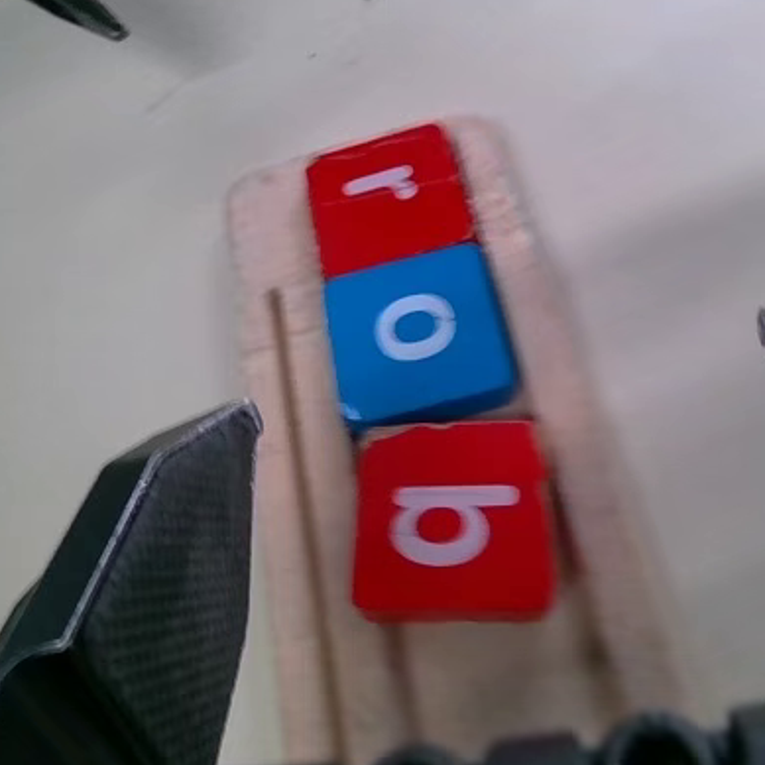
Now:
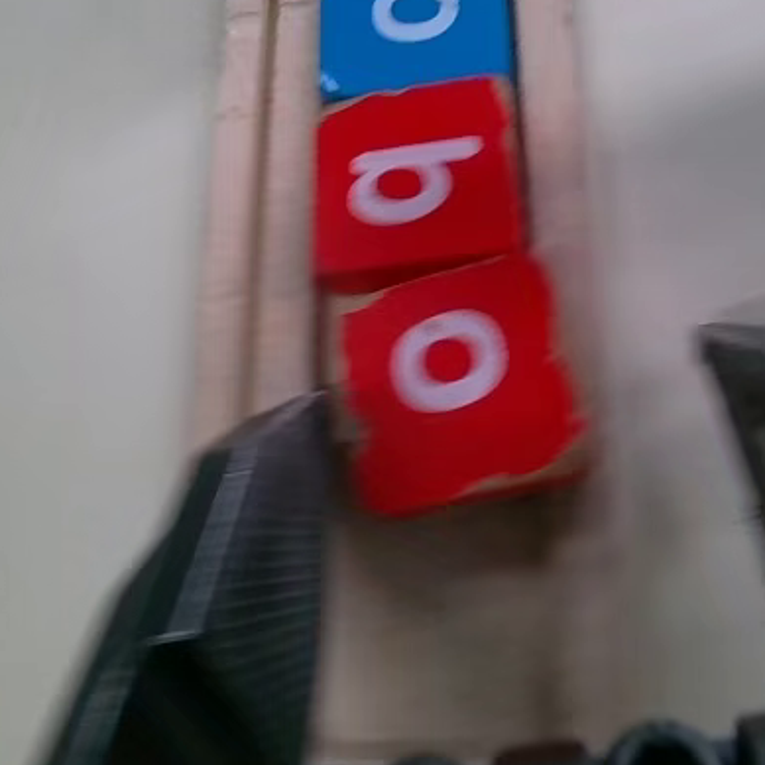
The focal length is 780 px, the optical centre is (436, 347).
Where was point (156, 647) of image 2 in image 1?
on the gripper
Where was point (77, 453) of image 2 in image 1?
hidden
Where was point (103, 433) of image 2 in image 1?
hidden
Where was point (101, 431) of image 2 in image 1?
hidden
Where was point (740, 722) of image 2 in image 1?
on the gripper
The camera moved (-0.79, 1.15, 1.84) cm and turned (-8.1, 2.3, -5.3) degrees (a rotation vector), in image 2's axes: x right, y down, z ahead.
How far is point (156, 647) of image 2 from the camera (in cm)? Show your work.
Match in image 1: it moves with the camera, so can't triangulate
Depth by eye ≈ 6.3 cm
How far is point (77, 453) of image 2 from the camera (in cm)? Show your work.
Match in image 1: hidden, so can't triangulate
Depth by eye ≈ 12.0 cm
